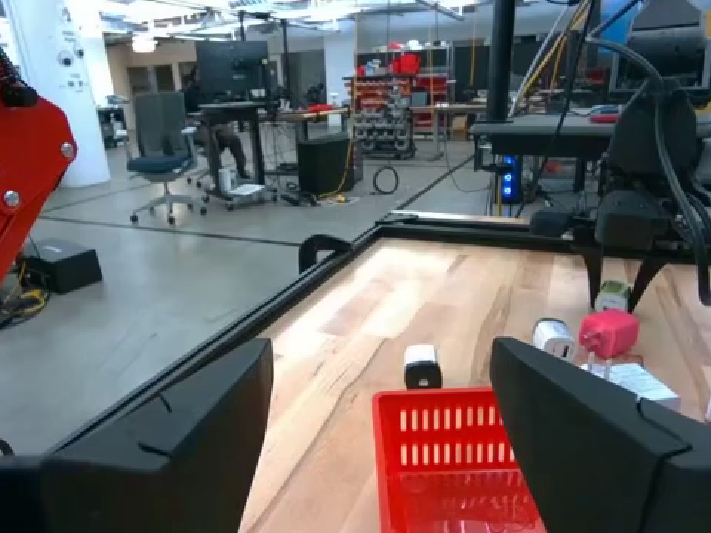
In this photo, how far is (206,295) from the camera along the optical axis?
259.1 centimetres

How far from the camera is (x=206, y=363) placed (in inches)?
17.38

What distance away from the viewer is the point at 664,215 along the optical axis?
417mm

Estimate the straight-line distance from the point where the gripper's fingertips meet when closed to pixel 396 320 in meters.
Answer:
0.42

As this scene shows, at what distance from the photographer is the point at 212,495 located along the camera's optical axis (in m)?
0.07

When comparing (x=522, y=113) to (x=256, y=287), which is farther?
(x=256, y=287)

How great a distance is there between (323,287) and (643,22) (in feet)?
1.43

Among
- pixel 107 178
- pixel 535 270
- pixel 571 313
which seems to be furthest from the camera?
pixel 107 178

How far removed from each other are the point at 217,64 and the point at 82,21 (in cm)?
162.2

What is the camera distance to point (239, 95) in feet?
13.32

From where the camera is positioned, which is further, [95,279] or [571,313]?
[95,279]

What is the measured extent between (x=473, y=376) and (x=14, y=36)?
16.737ft

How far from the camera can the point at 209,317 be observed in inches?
91.96

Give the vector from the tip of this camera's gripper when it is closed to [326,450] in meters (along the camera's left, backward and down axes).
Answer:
(0.028, -0.231, 0.112)

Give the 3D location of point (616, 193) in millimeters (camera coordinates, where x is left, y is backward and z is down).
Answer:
(-237, -440, -66)

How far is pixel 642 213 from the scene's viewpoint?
1.378 ft

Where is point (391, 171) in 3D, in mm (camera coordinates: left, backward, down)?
(-366, -4923, -974)

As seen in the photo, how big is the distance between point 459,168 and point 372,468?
16.962ft

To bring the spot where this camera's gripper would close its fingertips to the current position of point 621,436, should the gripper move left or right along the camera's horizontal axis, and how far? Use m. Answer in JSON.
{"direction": "right", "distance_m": 0.029}

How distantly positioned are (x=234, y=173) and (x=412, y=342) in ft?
14.46

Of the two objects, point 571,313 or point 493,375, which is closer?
point 493,375

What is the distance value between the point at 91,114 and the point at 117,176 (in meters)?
0.97

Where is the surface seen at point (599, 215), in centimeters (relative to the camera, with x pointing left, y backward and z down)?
(-21.9, -43.6, -4.6)

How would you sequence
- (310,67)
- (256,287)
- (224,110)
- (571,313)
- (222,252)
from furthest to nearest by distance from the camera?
1. (310,67)
2. (224,110)
3. (222,252)
4. (256,287)
5. (571,313)

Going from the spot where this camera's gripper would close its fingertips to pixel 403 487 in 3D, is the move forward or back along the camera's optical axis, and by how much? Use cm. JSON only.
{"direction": "forward", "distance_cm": 18.8}

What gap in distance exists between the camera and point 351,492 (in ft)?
1.00

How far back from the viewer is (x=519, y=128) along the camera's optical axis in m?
1.07
